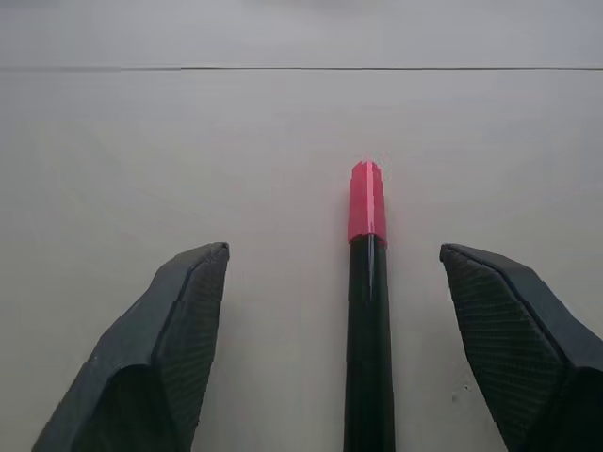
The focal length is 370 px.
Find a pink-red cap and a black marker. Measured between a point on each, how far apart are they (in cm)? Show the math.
Pink-red cap: pixel (365, 202), depth ≈ 11.9 cm
Black marker: pixel (366, 359), depth ≈ 9.1 cm
Gap across the image ≈ 4.1 cm
Depth gap = 11.9 - 9.1 = 2.8 cm
Distance = √(gap across the image² + depth gap²) = √(4.1² + 2.8²) = 5.0 cm
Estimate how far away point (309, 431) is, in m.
0.089
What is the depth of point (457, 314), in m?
0.091
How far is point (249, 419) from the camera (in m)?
0.089
